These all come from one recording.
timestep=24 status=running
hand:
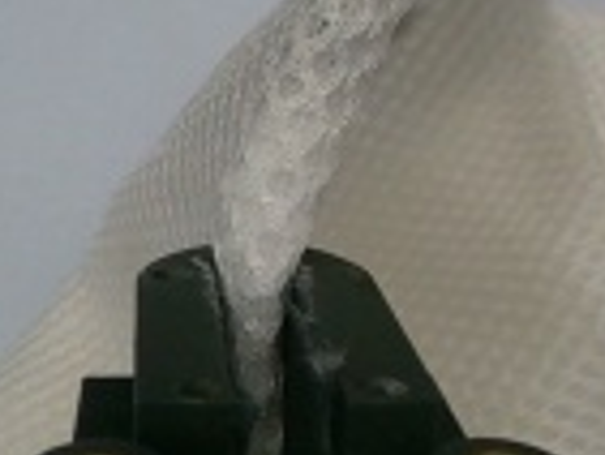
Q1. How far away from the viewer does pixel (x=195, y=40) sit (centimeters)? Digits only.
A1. 27.8

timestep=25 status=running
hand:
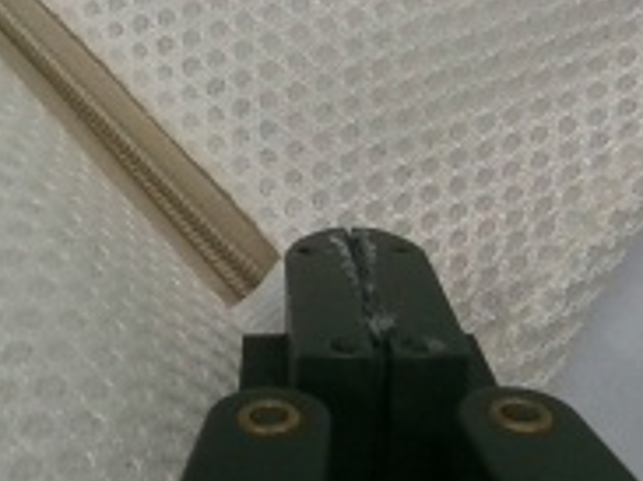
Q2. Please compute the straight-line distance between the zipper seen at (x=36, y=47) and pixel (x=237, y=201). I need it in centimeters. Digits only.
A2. 5.2

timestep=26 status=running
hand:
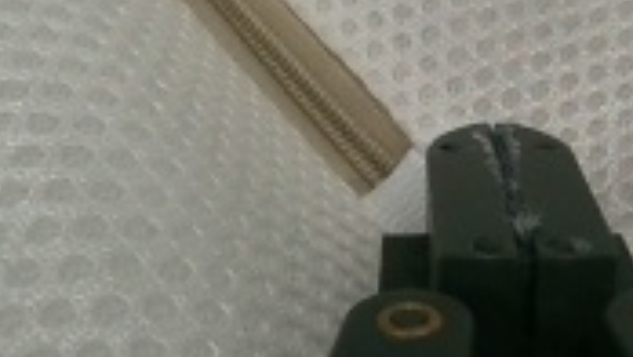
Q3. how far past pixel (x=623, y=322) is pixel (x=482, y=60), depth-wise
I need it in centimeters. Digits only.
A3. 3.7

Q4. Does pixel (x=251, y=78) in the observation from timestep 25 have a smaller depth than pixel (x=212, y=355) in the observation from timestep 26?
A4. no

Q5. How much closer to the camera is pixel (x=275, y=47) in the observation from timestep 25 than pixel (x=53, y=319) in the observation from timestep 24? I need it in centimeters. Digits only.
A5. 11.1

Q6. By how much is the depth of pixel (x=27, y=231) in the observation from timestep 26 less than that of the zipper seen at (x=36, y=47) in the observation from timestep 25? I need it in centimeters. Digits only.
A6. 4.0

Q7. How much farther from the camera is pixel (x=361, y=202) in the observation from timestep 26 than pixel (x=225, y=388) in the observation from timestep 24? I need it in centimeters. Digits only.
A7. 2.4

